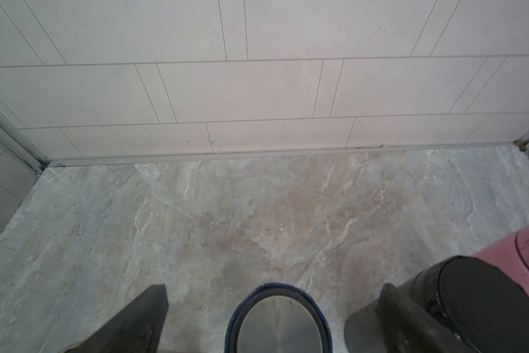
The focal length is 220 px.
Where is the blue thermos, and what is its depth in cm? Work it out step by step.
Position in the image: (278, 325)
Edges: (231, 318), (325, 318)
Apparent size = 325 - 231 = 94 px
Real size ≈ 5.8 cm
Distance from the camera = focal length × real size / apparent size = 220 × 5.8 / 94 = 13.6 cm
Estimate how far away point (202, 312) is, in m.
0.326
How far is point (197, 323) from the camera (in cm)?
31.7
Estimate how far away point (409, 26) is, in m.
0.359
